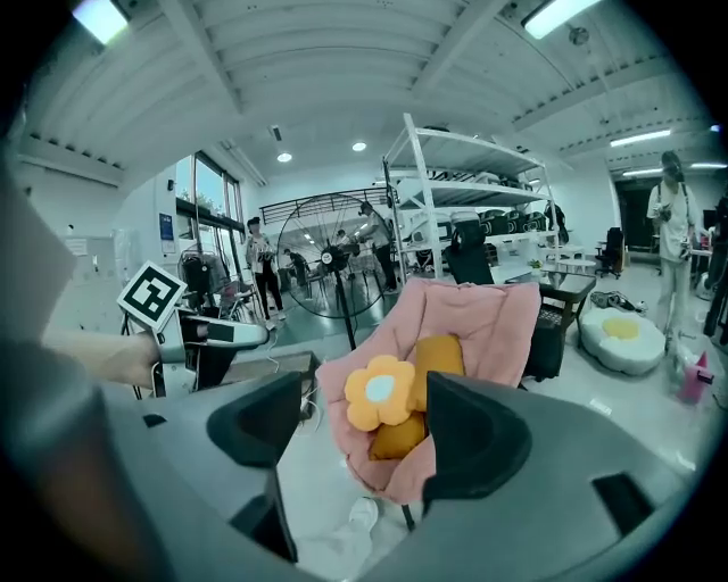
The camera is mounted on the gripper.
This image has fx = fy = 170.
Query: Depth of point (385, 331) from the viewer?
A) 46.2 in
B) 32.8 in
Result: B
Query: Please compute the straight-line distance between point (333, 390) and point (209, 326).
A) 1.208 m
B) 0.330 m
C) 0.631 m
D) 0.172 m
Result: C
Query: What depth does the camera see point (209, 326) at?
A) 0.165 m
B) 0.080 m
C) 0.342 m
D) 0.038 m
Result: A
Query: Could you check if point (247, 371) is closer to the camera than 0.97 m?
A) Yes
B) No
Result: B
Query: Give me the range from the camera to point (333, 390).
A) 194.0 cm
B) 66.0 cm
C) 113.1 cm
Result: B
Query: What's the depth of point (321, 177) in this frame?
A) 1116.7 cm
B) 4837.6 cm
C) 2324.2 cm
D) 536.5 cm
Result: D
